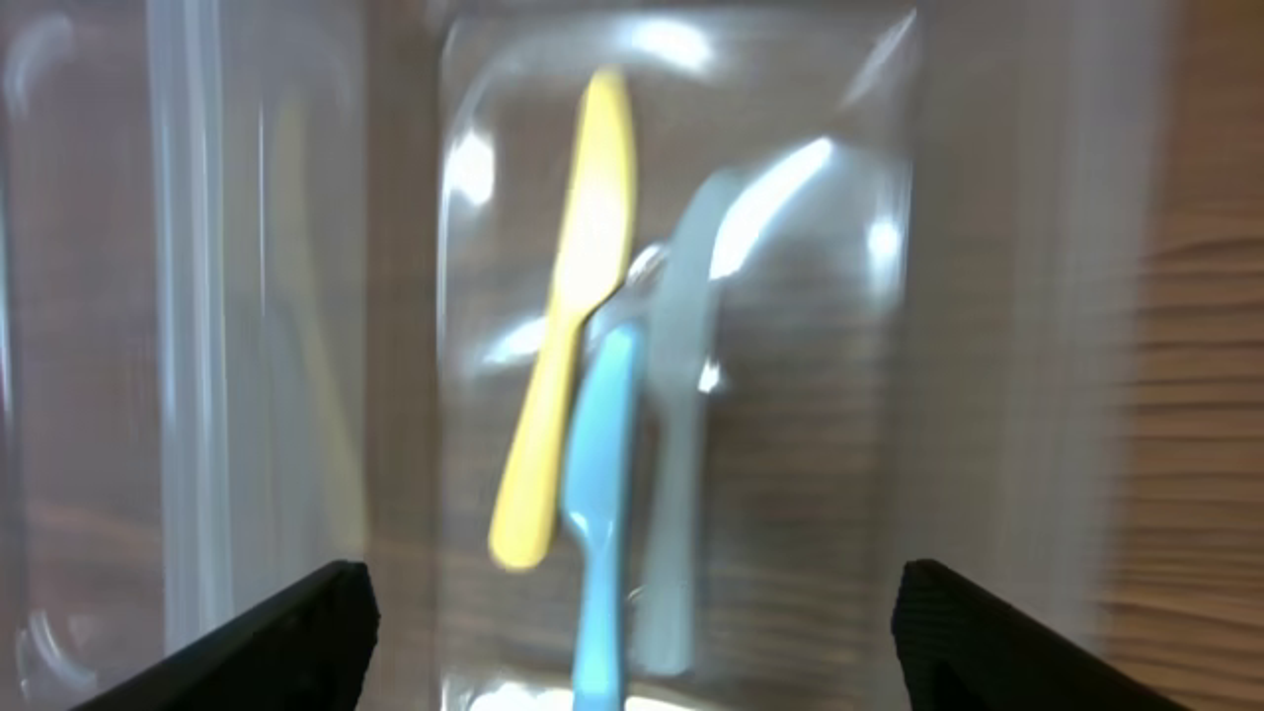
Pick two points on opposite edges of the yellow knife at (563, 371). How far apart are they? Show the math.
Physical size ≈ 17.6 cm
Endpoints: (521, 570), (624, 85)
Apparent size = √((624 - 521)² + (570 - 85)²) = 496 px
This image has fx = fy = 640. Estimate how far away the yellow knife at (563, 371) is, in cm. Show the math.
Distance = focal length · physical size / apparent size = 640 · 17.6 / 496 = 22.7 cm
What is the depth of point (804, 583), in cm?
22.6
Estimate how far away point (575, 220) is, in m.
0.218
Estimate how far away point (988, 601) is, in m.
0.076
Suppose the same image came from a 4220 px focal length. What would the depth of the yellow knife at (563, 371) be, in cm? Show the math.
Distance = focal length · physical size / apparent size = 4220 · 17.6 / 496 = 149.7 cm
